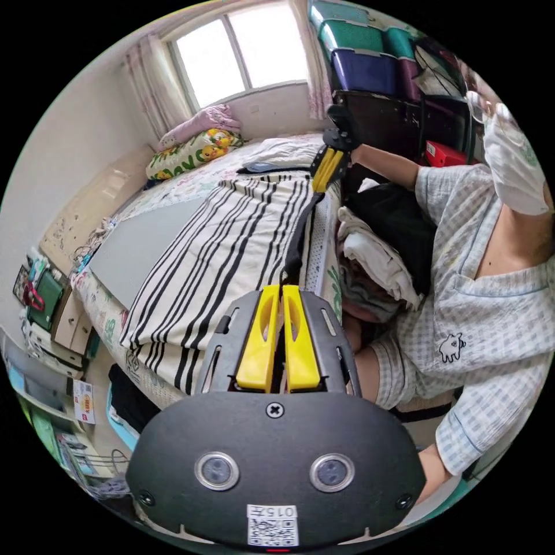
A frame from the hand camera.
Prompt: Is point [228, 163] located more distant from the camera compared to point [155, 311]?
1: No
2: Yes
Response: 2

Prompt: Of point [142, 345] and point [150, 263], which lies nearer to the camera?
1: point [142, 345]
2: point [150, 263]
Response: 1

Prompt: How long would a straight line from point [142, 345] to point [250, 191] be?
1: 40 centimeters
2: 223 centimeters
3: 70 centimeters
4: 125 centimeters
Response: 3

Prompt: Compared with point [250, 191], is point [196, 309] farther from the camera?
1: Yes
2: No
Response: 2

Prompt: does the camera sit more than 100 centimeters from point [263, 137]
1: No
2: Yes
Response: 2

